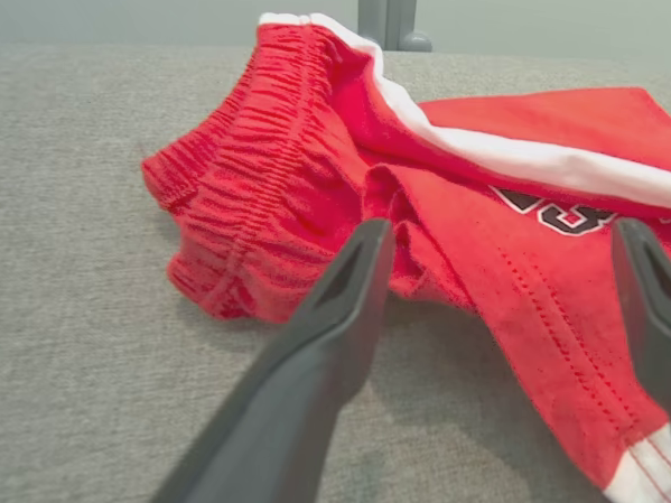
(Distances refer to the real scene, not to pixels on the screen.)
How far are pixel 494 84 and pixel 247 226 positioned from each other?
0.227m

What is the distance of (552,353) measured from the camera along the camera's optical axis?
0.125m

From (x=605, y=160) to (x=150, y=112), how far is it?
214 millimetres

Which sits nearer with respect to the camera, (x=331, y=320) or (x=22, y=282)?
(x=331, y=320)

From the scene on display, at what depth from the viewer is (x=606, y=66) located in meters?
0.362

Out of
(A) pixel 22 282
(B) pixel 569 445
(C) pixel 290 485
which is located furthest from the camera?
(A) pixel 22 282

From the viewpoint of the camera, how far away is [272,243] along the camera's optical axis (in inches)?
5.90

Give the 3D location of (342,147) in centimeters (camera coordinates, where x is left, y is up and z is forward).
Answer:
(-0.2, 3.0, 16.0)

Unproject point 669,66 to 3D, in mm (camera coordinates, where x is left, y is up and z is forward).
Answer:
(-254, 143, 365)

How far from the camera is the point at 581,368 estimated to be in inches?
4.88

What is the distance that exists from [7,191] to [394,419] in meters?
0.170

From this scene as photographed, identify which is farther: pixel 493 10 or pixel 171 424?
pixel 493 10

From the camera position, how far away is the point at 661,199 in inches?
5.20

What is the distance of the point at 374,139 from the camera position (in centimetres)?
17.0

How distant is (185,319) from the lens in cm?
18.9

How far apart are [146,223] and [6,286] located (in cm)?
4.5

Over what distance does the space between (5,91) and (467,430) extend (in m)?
0.267

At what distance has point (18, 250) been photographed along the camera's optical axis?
8.34 inches

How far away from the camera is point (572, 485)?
14.4cm

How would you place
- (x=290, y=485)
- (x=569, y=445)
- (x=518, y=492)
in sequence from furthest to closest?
(x=518, y=492), (x=569, y=445), (x=290, y=485)

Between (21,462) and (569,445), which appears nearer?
(569,445)

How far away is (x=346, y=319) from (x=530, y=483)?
3.81 inches

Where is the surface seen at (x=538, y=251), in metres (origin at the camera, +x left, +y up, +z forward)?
(-0.052, 0.000, 0.134)
